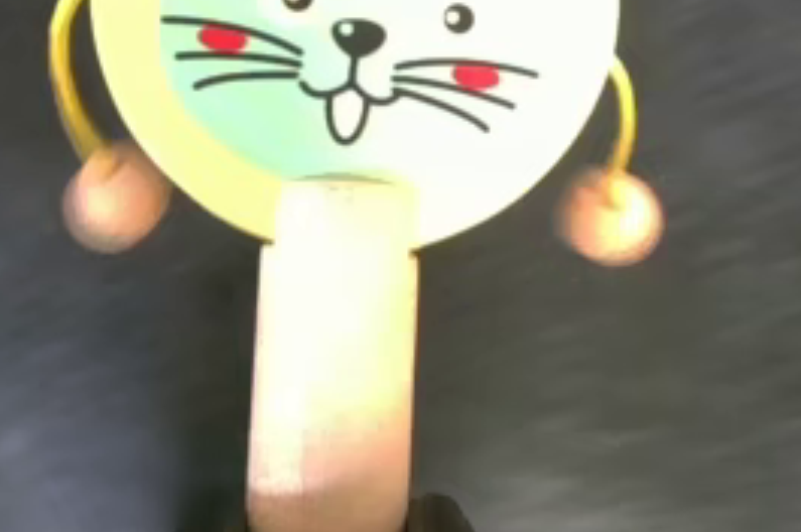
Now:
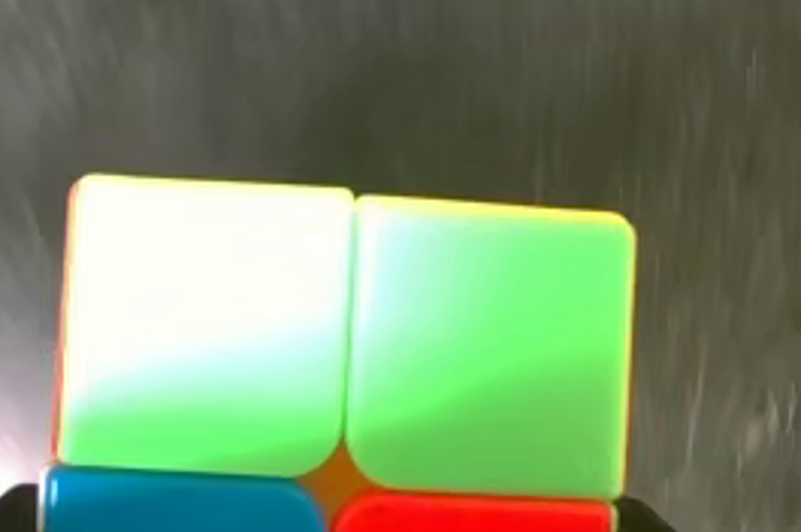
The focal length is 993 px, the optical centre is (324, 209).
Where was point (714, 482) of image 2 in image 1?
out of view
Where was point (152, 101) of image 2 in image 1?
out of view
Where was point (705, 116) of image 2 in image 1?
out of view
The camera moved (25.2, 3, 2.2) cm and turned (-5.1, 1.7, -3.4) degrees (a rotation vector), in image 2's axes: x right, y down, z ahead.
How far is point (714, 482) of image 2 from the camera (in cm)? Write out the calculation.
In image 1: out of view, so can't triangulate
Depth by eye ≈ 18.3 cm
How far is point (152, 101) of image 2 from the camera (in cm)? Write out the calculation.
In image 1: out of view, so can't triangulate
Depth by eye ≈ 18.4 cm
